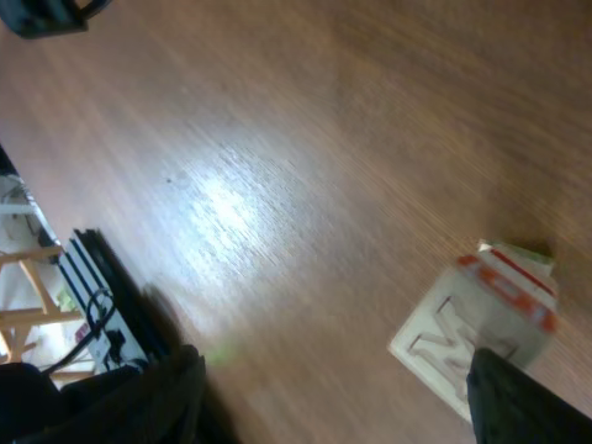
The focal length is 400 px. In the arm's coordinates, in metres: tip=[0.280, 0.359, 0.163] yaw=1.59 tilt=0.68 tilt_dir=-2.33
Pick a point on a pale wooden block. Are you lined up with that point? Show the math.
Pale wooden block: pixel (472, 332)
Where the gripper would land if lowered vertically: (473, 286)
Gap right in the picture ≈ 0.027 m
Gap up in the picture ≈ 0.006 m (measured parallel to the ground, though from here the point appears below the landing spot)
Picture right, in the arm's axes = (cos(yaw), sin(yaw)) = (cos(1.59), sin(1.59)) = (-0.019, 1.000)
Picture up, in the arm's axes = (-sin(yaw), cos(yaw)) = (-1.000, -0.019)
Move = gap right × picture right + gap up × picture up = 0.027 × (-0.019, 1.000) + 0.006 × (-1.000, -0.019) = (-0.007, 0.027) m
Goal = tip + move = (0.280, 0.359) + (-0.007, 0.027) = (0.273, 0.386) m
Distance to move = √((-0.007)² + 0.027²) = 0.028 m
Lined up (within 0.02 m)? 0.028 ≥ 0.02, so no
